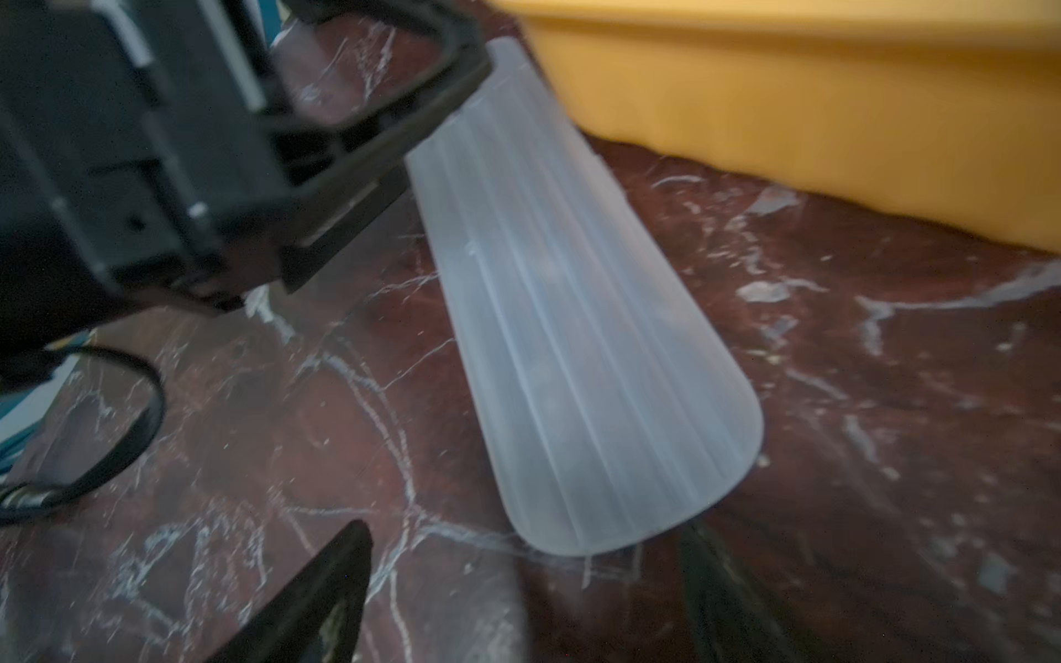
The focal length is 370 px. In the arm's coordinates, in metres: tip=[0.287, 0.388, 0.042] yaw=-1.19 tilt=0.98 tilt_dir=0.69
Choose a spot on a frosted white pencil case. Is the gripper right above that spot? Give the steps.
Frosted white pencil case: pixel (562, 322)
Where the gripper would land: (557, 536)
Offset right in the picture ~ 0.006 m
Offset up in the picture ~ 0.066 m
Picture right, in the arm's axes = (cos(yaw), sin(yaw)) = (cos(-1.19), sin(-1.19)) = (0.372, -0.928)
Picture up, in the arm's axes = (-sin(yaw), cos(yaw)) = (0.928, 0.372)
Move = offset right * picture right + offset up * picture up = 0.006 * (0.372, -0.928) + 0.066 * (0.928, 0.372) = (0.063, 0.019) m
New position = tip + move = (0.287, 0.388) + (0.063, 0.019) = (0.350, 0.407) m
Length of the move = sqrt(0.063**2 + 0.019**2) = 0.066 m
Lined up (within 0.02 m)? 0.066 >= 0.02, so no
